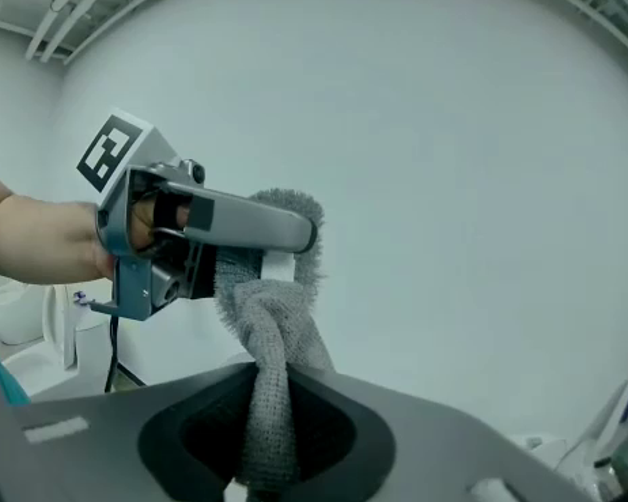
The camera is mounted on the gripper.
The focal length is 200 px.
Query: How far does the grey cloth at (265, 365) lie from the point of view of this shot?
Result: 9.1 cm
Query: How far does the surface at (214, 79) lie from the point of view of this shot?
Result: 56.8 cm
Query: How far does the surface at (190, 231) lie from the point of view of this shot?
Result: 11.2 cm
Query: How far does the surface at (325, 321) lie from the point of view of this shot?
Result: 60.0 cm
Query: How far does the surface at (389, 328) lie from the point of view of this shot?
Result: 56.6 cm
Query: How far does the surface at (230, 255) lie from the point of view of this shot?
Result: 13.6 cm
